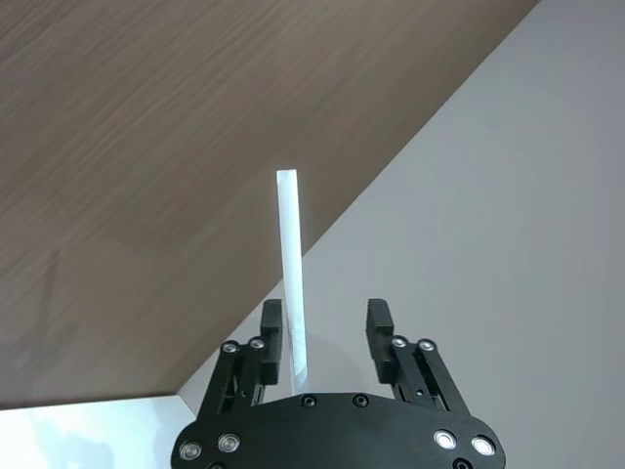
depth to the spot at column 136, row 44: 26 centimeters
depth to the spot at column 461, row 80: 75 centimeters
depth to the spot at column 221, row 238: 50 centimeters
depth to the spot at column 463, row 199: 61 centimeters
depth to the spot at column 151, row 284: 45 centimeters
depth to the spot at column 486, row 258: 56 centimeters
